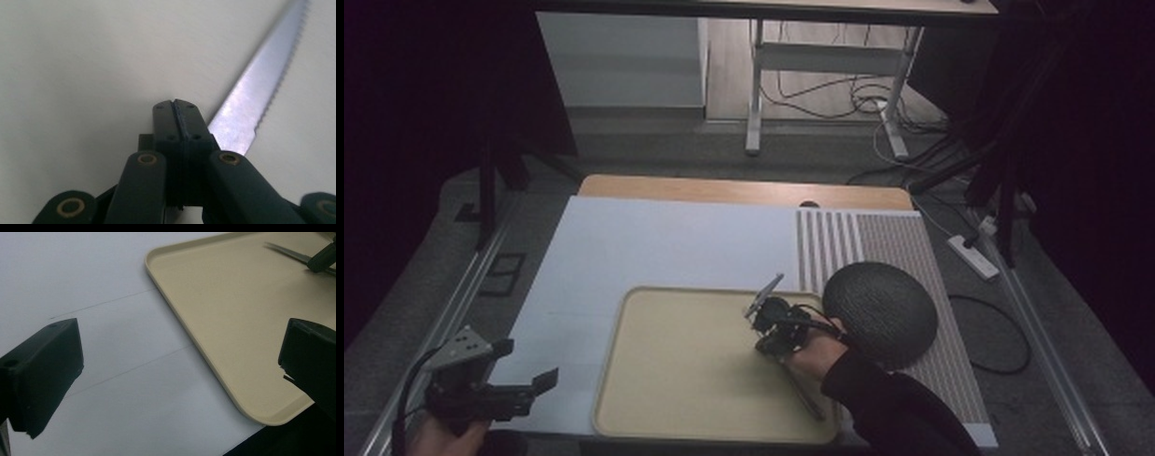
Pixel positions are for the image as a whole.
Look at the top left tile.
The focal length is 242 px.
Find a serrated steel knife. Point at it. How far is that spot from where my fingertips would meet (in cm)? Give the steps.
Where the fingertips would meet: at (169, 120), depth ≈ 11.2 cm
Serrated steel knife: at (258, 77), depth ≈ 11.2 cm
Ahead = object depth − fingertip depth = 11.2 − 11.2 = 0.0 cm
Right of the fingertips ≈ 4.2 cm
Down from the fingertips ≈ -2.0 cm
Total distance = √(ahead² + right² + down²) = √(0.0² + 4.2² + (-2.0)²) = 4.7 cm
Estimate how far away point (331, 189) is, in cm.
10.7
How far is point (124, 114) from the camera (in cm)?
11.5
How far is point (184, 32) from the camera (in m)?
0.12
